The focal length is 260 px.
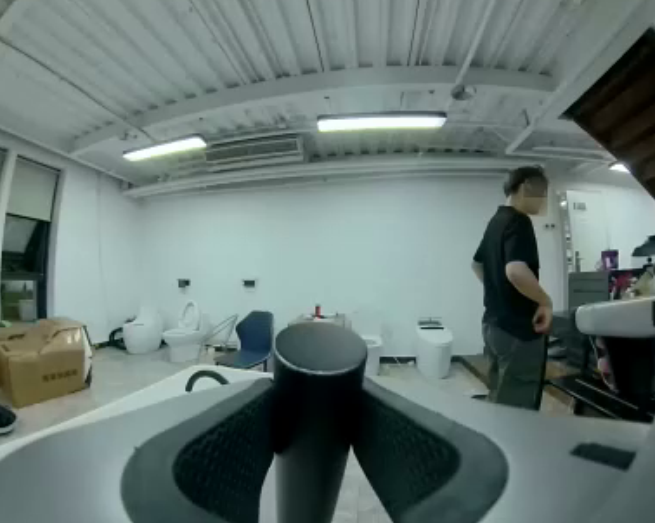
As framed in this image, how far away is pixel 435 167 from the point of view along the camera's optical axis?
10.019ft

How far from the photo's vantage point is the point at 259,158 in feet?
9.926

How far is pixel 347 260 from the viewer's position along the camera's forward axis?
3.484 m

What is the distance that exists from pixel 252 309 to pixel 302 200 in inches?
67.55

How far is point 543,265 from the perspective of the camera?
10.326ft

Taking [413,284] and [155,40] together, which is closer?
[155,40]

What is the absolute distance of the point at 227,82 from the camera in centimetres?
194.5

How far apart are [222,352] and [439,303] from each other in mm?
3112

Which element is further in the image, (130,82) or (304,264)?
(304,264)

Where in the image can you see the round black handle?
(319,388)

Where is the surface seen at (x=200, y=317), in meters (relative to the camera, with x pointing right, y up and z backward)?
(-1.783, -0.805, -3.376)

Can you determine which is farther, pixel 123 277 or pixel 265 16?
pixel 123 277

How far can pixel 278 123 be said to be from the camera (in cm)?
269.1

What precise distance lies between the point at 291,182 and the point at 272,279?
55.60 inches

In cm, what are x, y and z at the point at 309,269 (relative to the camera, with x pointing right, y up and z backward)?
(-24.8, -10.8, -353.0)

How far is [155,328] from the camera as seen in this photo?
10.773 ft

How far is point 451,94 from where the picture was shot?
1.716m

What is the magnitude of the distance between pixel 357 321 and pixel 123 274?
3.715m
